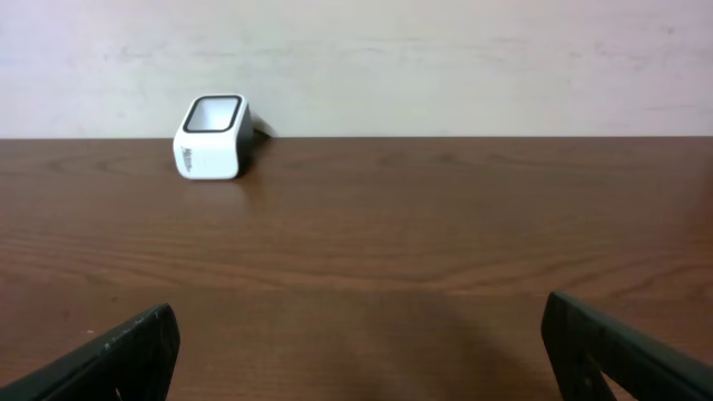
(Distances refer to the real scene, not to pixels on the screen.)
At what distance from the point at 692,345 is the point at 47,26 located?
870 millimetres

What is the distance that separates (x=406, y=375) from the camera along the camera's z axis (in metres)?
0.257

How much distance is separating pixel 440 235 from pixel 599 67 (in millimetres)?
378

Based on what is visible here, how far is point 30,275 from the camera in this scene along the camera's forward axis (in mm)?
356

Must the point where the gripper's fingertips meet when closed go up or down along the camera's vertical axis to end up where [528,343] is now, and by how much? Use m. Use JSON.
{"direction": "down", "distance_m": 0.076}

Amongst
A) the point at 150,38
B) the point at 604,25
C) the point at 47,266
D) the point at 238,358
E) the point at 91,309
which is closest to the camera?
the point at 238,358

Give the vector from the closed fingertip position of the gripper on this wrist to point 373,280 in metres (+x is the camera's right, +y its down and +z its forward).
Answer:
(0.019, 0.041, 0.242)

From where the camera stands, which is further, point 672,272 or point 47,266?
point 47,266

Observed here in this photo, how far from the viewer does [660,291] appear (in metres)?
0.312

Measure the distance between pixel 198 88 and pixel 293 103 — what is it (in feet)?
0.515

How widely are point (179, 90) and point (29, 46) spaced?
244mm

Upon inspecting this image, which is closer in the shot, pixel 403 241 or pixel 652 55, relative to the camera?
pixel 403 241

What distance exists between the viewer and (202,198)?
466 millimetres

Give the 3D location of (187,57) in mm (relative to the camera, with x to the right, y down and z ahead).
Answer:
(-259, -222, 562)

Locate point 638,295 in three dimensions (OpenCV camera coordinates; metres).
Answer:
(0.247, 0.084, 0.310)

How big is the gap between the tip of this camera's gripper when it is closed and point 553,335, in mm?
51

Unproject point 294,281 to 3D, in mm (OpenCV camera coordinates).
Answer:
(-55, 77, 338)

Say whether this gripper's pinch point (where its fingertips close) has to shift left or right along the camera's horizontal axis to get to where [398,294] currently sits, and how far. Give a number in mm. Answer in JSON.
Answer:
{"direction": "right", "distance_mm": 40}

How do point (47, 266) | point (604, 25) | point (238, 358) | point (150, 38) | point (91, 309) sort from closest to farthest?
point (238, 358)
point (91, 309)
point (47, 266)
point (604, 25)
point (150, 38)

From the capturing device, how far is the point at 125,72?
584 mm

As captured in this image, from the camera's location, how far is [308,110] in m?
0.592

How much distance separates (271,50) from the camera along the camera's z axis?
546 millimetres

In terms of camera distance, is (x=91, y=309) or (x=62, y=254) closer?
(x=91, y=309)

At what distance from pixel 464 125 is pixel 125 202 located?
1.655 ft

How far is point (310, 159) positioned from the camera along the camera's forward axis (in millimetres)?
549

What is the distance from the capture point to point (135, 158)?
1.883 ft

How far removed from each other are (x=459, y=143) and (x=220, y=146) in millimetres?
363
